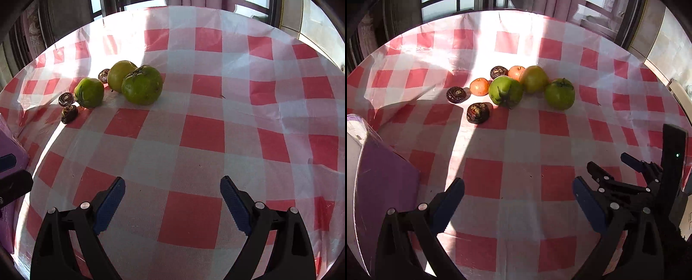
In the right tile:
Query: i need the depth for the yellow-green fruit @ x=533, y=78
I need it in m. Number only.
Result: 0.233
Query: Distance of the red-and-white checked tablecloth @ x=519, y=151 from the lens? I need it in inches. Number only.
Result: 8.0
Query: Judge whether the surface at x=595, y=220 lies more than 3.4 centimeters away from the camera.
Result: Yes.
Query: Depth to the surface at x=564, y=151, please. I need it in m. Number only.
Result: 0.212
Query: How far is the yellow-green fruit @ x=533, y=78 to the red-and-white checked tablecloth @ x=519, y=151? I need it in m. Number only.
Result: 0.140
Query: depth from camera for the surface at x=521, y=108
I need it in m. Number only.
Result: 0.250
